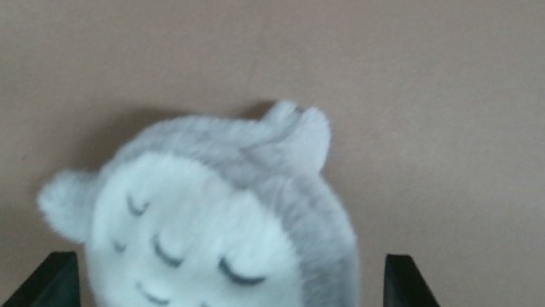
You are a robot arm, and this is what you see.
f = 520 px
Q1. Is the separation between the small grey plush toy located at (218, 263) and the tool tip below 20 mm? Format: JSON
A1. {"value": false}

